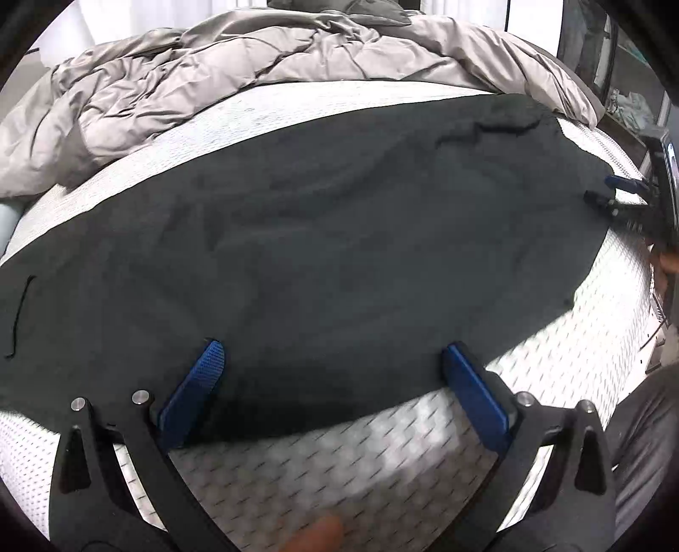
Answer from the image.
How far does the camera sit from point [293, 424]? Measure in inches. -> 4.2
Work out how far point [371, 83] is from the camera's viewpoint. Measure in inches. -> 18.7
What's the distance to point [164, 115] from the camera position? Measure in inches. -> 15.6
Would you say point [233, 473] sits under 6 inches away from the camera? Answer yes or no. -> yes
